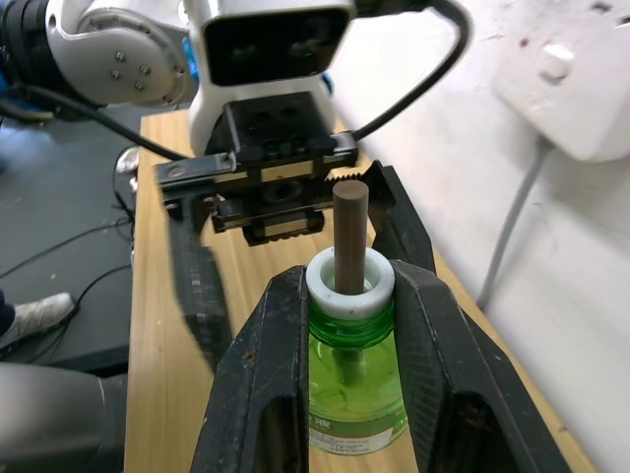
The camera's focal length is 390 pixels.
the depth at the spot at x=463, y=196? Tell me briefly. The spot at x=463, y=196 sits about 0.327 m away.
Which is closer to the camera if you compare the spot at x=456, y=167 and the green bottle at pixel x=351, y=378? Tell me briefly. Should be the green bottle at pixel x=351, y=378.
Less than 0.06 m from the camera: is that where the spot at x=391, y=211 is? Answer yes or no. no
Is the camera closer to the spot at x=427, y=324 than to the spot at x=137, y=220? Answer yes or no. yes
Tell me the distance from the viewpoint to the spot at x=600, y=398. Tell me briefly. Its depth is about 0.235 m.
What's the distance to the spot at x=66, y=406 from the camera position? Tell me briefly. It's 0.357 m away.
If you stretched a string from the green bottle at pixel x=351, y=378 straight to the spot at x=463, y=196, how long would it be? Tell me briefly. ~0.266 m
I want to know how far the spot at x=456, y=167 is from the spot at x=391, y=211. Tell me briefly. Around 0.214 m.
